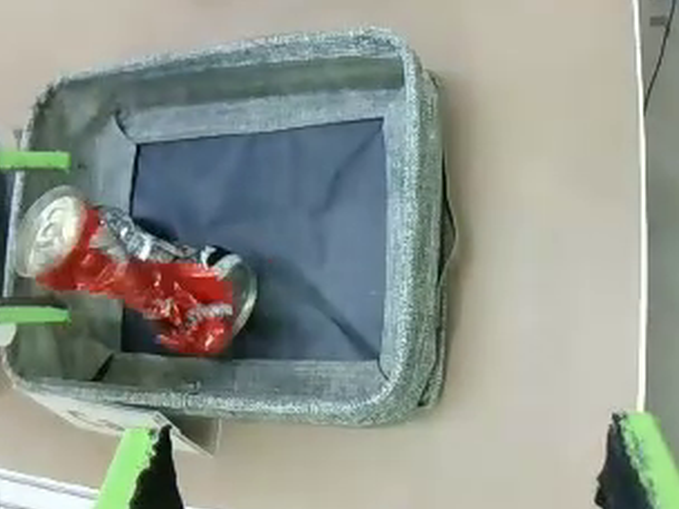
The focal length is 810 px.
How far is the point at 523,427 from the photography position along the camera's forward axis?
1.534 feet

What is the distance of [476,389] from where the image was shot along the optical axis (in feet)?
1.584

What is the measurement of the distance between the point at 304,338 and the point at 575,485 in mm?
195

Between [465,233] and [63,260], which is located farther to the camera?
[465,233]

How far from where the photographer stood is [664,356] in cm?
124.5

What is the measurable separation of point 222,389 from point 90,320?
120mm

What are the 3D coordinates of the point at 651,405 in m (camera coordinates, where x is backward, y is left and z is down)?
(-1.237, -0.508, 0.253)

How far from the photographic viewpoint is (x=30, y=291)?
53.6cm

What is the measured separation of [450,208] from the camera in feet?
1.661

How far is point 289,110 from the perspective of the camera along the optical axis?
550 millimetres

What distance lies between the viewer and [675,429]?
1.213 m

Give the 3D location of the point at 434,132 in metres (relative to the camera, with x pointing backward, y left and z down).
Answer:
(-0.464, -0.055, -0.071)

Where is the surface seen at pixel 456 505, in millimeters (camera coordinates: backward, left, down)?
(-475, -71, 155)

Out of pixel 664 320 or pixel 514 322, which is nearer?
pixel 514 322

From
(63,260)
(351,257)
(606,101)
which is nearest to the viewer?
(63,260)

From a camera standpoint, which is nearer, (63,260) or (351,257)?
(63,260)

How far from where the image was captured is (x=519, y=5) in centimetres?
51.1

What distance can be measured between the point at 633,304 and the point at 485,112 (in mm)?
156

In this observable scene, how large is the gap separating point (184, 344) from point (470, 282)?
188mm

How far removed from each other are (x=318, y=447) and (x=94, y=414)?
0.498ft

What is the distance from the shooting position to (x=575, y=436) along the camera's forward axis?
1.494ft

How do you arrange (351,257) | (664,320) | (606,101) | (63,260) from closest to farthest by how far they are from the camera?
1. (63,260)
2. (606,101)
3. (351,257)
4. (664,320)

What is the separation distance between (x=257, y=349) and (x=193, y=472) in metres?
0.102
